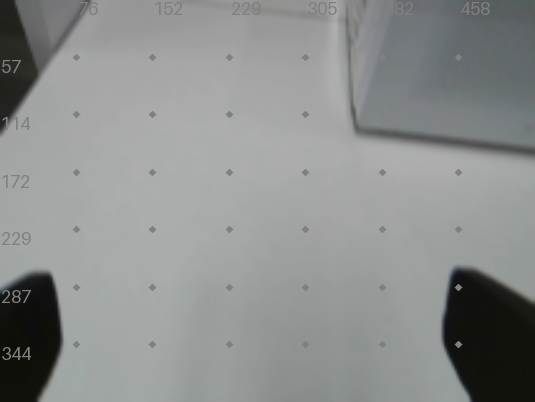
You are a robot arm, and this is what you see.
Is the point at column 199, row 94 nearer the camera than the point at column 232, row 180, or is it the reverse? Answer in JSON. {"value": "point at column 232, row 180"}
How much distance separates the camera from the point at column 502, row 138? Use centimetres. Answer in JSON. {"value_cm": 51.0}
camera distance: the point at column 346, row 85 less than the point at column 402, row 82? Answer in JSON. {"value": false}
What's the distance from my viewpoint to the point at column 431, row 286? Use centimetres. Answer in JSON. {"value_cm": 41.3}
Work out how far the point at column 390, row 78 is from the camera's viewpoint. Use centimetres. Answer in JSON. {"value_cm": 46.1}
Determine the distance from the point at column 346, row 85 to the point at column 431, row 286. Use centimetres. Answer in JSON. {"value_cm": 27.4}
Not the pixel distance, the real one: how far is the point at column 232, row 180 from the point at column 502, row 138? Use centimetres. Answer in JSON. {"value_cm": 28.6}
